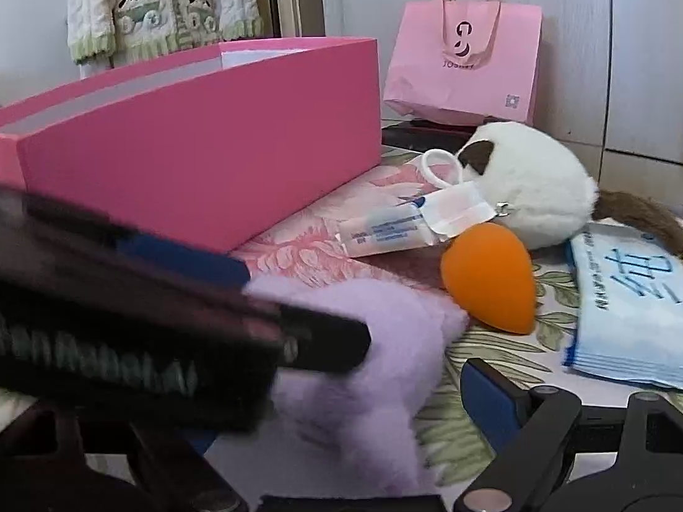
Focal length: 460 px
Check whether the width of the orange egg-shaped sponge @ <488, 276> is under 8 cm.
Yes.
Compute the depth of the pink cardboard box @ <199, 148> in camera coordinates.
0.236 m.
